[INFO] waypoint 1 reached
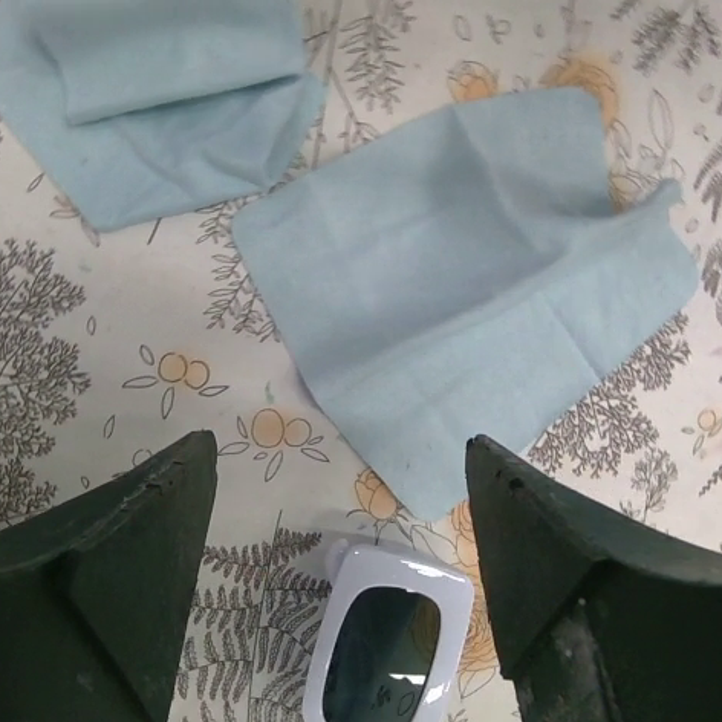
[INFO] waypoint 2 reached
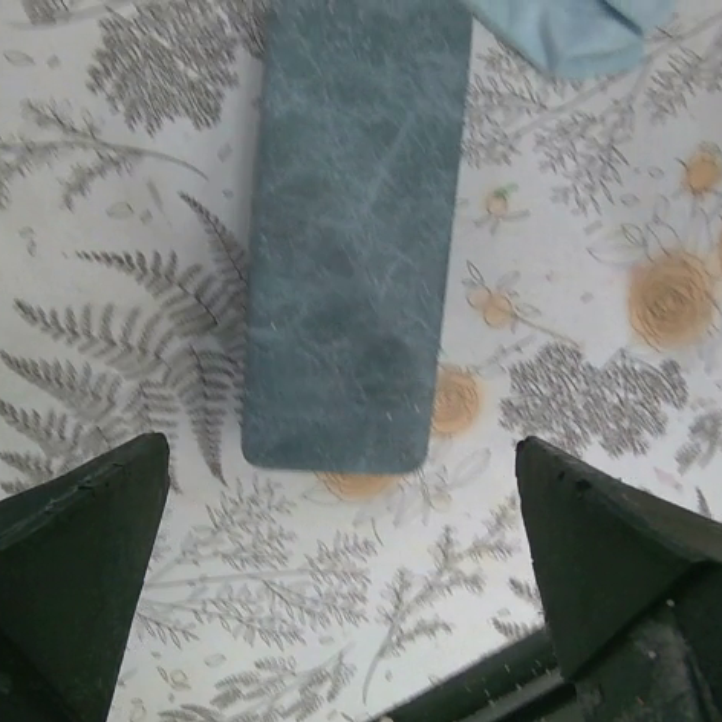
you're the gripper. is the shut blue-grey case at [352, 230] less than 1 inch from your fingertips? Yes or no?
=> no
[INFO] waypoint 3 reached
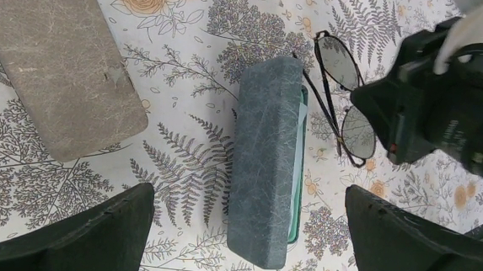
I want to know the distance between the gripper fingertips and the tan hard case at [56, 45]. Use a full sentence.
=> From the end effector fingertips to the tan hard case at [56, 45] it is 6.2 inches.
